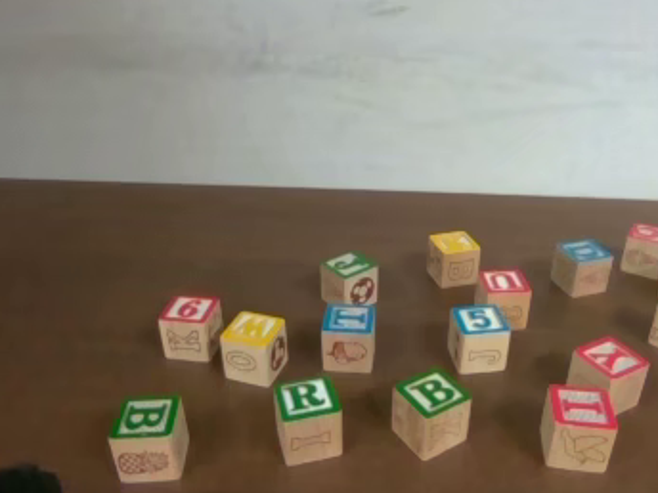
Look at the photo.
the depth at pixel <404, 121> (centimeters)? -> 59.8cm.
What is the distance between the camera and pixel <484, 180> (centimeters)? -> 61.6cm.
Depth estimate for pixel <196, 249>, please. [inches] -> 20.9in.
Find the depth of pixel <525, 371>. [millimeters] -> 374mm.
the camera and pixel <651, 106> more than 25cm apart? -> Yes.
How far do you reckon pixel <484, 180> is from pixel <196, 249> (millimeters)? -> 288mm.
